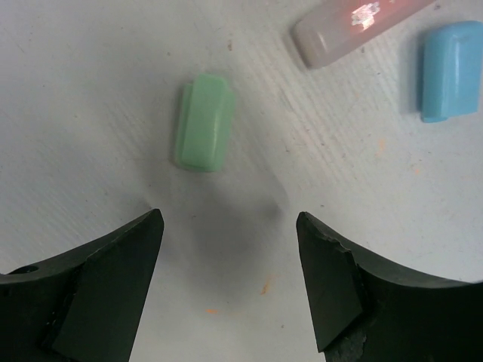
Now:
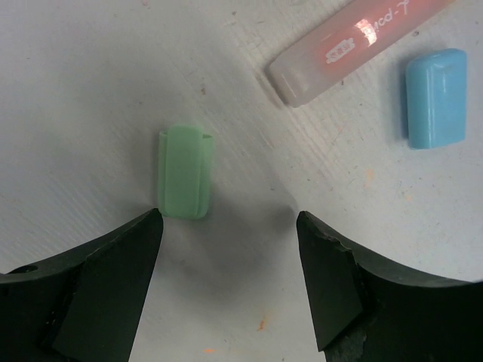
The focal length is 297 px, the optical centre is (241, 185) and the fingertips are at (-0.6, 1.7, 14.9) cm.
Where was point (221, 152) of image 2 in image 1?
[241, 109]
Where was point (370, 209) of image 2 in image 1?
[379, 179]
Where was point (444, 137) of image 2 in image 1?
[456, 109]
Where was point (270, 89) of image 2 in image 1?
[294, 50]
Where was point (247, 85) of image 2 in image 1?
[272, 44]
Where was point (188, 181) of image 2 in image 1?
[207, 132]
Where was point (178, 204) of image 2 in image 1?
[195, 153]
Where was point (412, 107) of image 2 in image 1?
[428, 77]
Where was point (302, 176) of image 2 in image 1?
[317, 140]
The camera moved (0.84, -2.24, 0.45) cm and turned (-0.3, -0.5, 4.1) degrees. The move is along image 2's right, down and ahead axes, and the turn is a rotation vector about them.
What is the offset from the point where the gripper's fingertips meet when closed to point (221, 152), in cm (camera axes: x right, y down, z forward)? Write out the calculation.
Same point in image 1: (241, 109)
Lens distortion: small
With the camera's turn undone = (241, 109) rotated by (0.3, 0.5, -4.1) degrees = (238, 107)
Parallax in y = 107 - 152 = -45 px
Pixels from centre = 107 - 185 = -78 px
Depth = (focal length * move down - pixels from centre * move ahead) / parallax = (297 * (-2.24) - (-78) * 0.45) / (-45) = (-665.28 - (-35.1)) / (-45) = -630.18 / (-45) = 14.0 cm
Right of the camera = (x - centre x) * depth / focal length = (221 - 241) * 14.0 / 297 = -0.9 cm
Down from the camera = (y - centre y) * depth / focal length = (152 - 185) * 14.0 / 297 = -1.6 cm
Offset = (right, down, depth) - fingertips = (-0.9, -1.6, 14.0) - (-0.6, 1.7, 14.9) = (-0.3, -3.3, -0.9) cm
Between the fingers? no
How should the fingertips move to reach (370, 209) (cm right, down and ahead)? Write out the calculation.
Same point in image 1: (379, 179)
Lens distortion: small
With the camera's turn undone = (379, 179) rotated by (0.3, 0.5, -4.1) degrees = (381, 167)
Parallax in y = 167 - 209 = -42 px
Pixels from centre = 167 - 185 = -18 px
Depth = (focal length * move down - pixels from centre * move ahead) / parallax = (297 * (-2.24) - (-18) * 0.45) / (-42) = (-665.28 - (-8.1)) / (-42) = -657.18 / (-42) = 15.6 cm
Right of the camera = (x - centre x) * depth / focal length = (370 - 241) * 15.6 / 297 = 6.8 cm
Down from the camera = (y - centre y) * depth / focal length = (209 - 185) * 15.6 / 297 = 1.3 cm
Offset = (right, down, depth) - fingertips = (6.8, 1.3, 15.6) - (-0.6, 1.7, 14.9) = (7.4, -0.4, 0.7) cm
Between the fingers? no
